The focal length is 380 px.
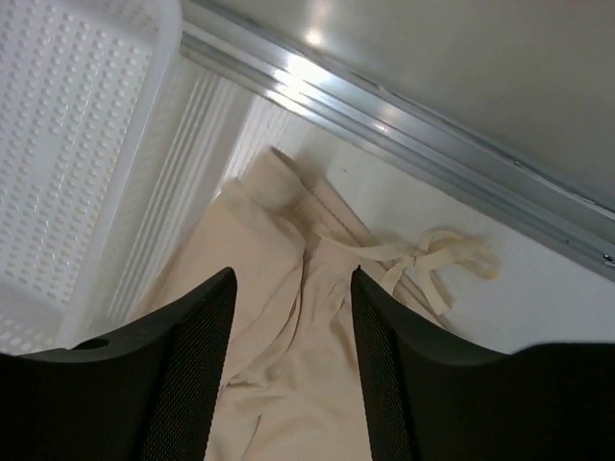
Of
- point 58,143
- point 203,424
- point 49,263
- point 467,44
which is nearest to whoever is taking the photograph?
point 203,424

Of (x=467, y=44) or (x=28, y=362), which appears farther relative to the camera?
(x=467, y=44)

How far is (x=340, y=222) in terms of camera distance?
33.0 centimetres

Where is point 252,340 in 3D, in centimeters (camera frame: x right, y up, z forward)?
(-5.3, -10.0, 36.1)

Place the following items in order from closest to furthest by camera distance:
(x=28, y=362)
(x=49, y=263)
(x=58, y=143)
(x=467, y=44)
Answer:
(x=28, y=362), (x=467, y=44), (x=58, y=143), (x=49, y=263)

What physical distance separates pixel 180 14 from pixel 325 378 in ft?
1.035

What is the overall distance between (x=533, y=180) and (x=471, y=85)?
99mm

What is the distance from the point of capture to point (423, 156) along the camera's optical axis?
320mm

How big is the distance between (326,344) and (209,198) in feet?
0.566

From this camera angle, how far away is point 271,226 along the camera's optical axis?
1.106 feet

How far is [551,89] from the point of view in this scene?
0.281 meters

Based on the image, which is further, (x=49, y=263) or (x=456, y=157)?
(x=49, y=263)

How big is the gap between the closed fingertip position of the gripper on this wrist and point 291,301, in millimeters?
205

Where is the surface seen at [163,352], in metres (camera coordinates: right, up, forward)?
(-0.030, -0.024, 0.077)

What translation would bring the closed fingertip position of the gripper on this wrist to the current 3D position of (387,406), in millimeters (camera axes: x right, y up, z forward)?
(24, -22, -65)

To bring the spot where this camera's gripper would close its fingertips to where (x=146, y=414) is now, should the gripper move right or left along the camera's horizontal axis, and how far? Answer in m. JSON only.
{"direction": "left", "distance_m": 0.024}

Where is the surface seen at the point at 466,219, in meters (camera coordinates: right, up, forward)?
(0.134, 0.014, 0.318)

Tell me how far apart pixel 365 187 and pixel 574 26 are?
182 mm

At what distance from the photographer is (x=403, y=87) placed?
0.310 m

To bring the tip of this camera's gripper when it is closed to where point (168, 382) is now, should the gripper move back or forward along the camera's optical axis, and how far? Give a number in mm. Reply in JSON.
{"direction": "back", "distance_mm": 70}

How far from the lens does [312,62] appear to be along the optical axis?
0.314 metres

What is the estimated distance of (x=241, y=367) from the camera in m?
0.367

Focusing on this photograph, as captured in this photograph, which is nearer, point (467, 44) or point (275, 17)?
point (467, 44)

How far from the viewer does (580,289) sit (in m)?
0.319

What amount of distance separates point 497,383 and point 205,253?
1.078 ft

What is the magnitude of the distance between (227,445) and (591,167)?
0.426 metres

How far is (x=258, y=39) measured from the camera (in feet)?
1.023
